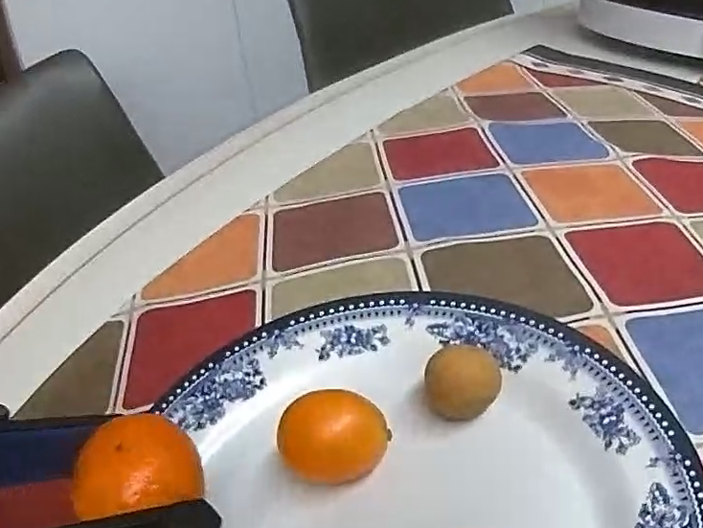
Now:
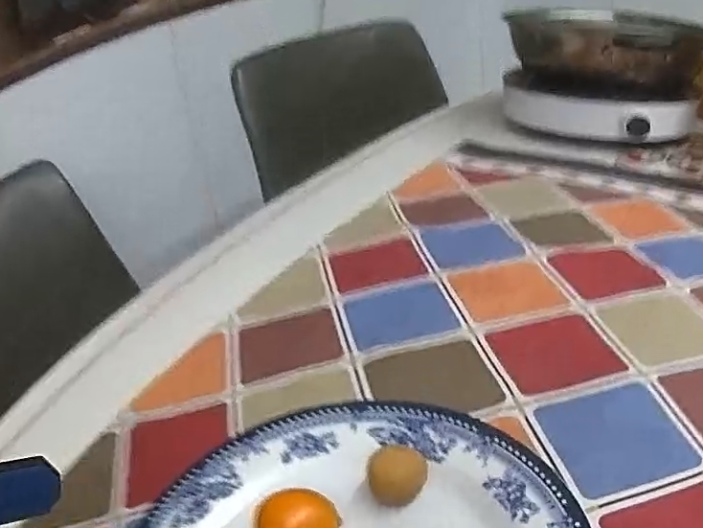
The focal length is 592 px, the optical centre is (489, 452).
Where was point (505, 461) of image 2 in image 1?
[598, 376]
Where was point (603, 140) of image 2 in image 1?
[687, 58]
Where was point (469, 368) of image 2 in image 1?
[549, 268]
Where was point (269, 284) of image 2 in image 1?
[313, 167]
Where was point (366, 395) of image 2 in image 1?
[424, 286]
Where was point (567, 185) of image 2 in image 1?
[650, 96]
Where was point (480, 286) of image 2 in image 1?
[558, 184]
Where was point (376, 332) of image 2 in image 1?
[438, 223]
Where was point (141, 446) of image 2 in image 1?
[148, 336]
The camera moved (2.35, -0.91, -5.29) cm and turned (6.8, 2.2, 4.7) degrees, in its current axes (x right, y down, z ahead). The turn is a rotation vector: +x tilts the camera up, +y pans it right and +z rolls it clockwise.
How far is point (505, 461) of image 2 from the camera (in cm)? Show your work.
Match in image 1: (598, 376)
Lens distortion: small
Corrected for the turn = (598, 376) rotated by (-6.8, -2.2, -4.7) degrees = (570, 439)
Shift in x = 570 − 505 = 65 px
Pixels from centre = 570 − 489 = 81 px
Depth = (focal length × move right − pixels from centre × move ahead) ÷ shift = (592 × 2.35 − 81 × (-5.29)) ÷ 65 = (1391.2 − (-428.49)) ÷ 65 = 1819.69 ÷ 65 = 28.0 cm
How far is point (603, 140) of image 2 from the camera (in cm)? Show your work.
Match in image 1: (687, 58)
Lens distortion: too large to triangulate
Estimated depth ≈ 60.4 cm
